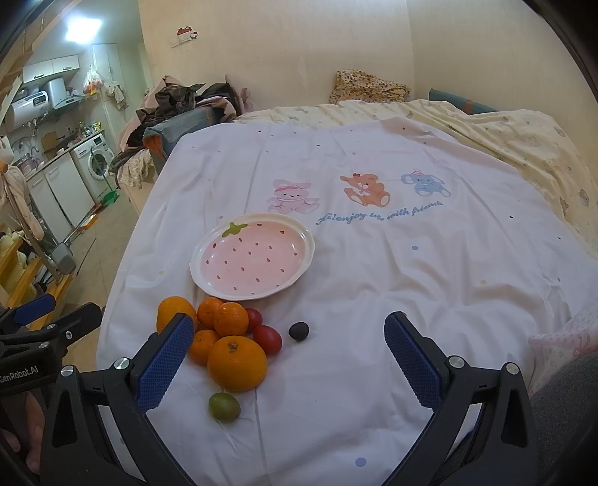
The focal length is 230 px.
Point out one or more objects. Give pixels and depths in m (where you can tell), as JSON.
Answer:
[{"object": "big orange", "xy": [237, 363], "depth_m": 0.197}, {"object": "pink strawberry-pattern plate", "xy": [307, 258], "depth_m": 0.337}, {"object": "yellow blanket", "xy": [505, 131]}, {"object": "white sheet", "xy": [374, 299], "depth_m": 0.283}]

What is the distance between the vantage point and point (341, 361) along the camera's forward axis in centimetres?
21.7

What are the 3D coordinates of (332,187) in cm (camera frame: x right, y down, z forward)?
(9.4, -13.7, 49.6)

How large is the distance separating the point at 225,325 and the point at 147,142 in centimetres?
58.7

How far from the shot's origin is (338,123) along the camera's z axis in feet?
3.009

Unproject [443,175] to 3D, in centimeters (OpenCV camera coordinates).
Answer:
(40.4, -19.3, 48.5)

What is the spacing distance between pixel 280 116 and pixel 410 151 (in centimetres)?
62.9

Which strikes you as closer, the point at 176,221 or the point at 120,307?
the point at 120,307

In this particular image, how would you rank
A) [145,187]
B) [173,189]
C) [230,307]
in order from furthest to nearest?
[145,187] > [173,189] > [230,307]

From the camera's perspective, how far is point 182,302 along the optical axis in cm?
26.0

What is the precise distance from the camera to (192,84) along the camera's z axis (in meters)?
1.283

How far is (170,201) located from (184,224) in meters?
0.086

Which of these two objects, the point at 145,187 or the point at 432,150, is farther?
the point at 145,187

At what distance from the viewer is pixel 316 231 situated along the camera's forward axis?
1.303 feet

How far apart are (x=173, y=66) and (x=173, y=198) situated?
1592 millimetres

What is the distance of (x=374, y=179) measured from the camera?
1.665 feet

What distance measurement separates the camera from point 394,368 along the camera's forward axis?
0.655 feet

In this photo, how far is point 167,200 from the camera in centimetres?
48.2
